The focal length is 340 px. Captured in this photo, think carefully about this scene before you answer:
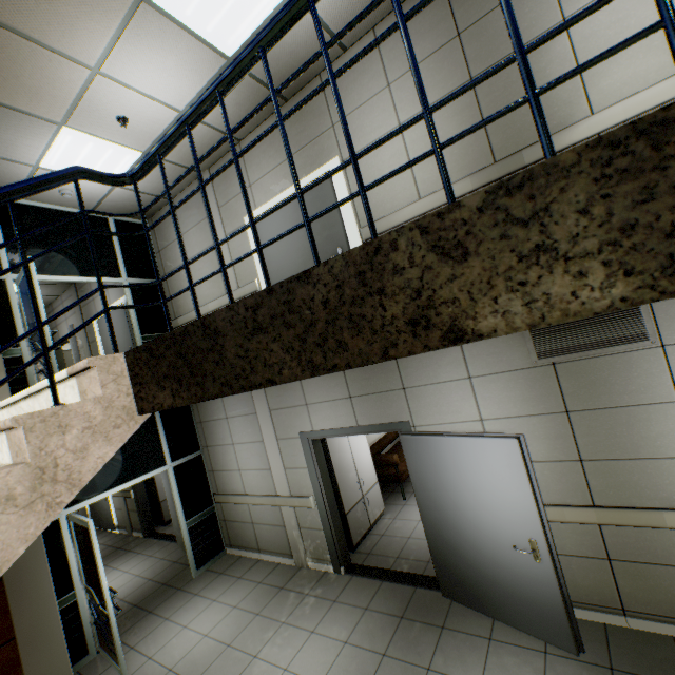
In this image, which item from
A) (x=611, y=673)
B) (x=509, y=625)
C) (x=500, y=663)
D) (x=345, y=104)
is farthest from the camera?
(x=345, y=104)

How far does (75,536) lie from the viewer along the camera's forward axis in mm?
4840

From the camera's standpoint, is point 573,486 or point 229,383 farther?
point 573,486

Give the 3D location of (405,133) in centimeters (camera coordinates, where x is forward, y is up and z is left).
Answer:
(389, 235, -78)

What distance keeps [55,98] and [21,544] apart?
4756mm

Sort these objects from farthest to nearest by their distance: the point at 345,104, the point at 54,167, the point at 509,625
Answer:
the point at 54,167, the point at 345,104, the point at 509,625

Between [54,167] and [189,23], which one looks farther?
[54,167]

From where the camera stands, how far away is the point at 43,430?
1.28 metres

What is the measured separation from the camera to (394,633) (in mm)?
3830

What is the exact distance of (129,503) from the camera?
8.72 meters

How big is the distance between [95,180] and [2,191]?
1.38 feet

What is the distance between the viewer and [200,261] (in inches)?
240

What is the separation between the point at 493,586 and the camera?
3.59 metres

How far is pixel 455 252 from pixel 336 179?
4.14m

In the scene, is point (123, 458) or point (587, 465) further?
point (123, 458)

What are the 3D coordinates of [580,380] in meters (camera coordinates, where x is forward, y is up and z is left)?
(3.24, -0.41, -2.33)

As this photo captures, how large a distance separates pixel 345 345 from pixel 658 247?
64 centimetres

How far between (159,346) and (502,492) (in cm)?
340

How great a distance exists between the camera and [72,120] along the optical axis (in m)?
4.11

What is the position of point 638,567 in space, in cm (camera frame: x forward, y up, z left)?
(316, -216, -282)

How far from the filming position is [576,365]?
3.25 meters

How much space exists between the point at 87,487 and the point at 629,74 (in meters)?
7.99

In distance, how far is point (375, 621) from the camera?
4.05 metres
